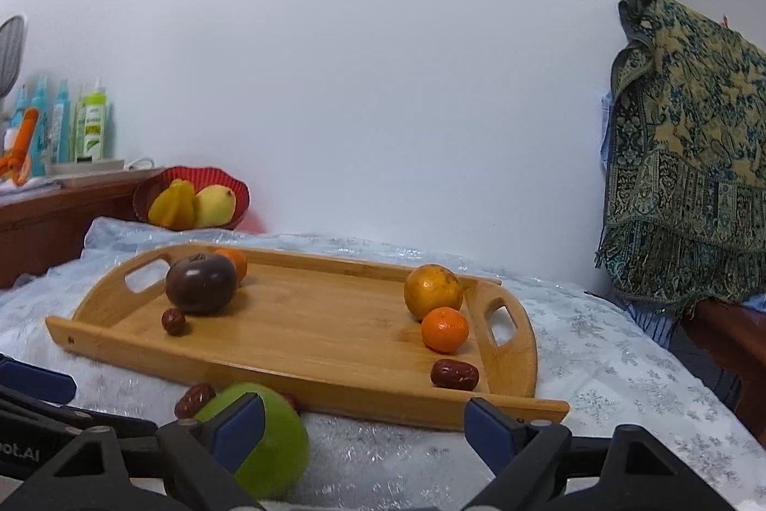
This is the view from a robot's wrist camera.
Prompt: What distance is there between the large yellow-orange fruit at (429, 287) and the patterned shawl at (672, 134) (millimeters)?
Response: 599

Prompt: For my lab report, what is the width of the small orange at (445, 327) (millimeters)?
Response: 35

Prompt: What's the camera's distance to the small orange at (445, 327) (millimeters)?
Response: 298

